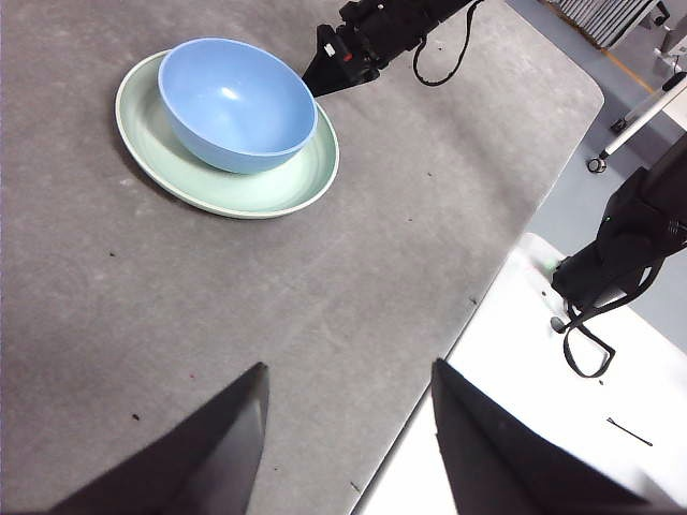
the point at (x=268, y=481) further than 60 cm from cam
No
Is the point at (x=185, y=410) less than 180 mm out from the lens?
No
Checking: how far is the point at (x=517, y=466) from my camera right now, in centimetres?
7.6
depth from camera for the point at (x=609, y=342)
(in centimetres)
53.3
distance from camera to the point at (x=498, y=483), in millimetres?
80
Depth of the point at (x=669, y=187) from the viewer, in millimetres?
410
